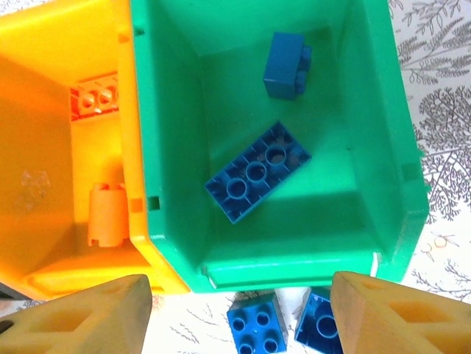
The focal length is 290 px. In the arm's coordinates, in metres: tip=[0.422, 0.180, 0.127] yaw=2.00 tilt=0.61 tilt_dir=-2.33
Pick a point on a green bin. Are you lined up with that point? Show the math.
Green bin: pixel (383, 147)
Spot straight below the gripper: (269, 256)
Offset right in the image ≈ 0.055 m
Offset up in the image ≈ 0.051 m
Image right, in the arm's axes = (cos(yaw), sin(yaw)) = (cos(2.00), sin(2.00)) = (-0.416, 0.909)
Image up, in the arm's axes = (-sin(yaw), cos(yaw)) = (-0.909, -0.416)
Move = offset right × image right + offset up × image up = 0.055 × (-0.416, 0.909) + 0.051 × (-0.909, -0.416) = (-0.069, 0.029) m
New position = tip + move = (0.422, 0.180) + (-0.069, 0.029) = (0.353, 0.209) m
Length of the move = √((-0.069)² + 0.029²) = 0.075 m
Lined up (within 0.02 m)? 0.075 ≥ 0.02, so no
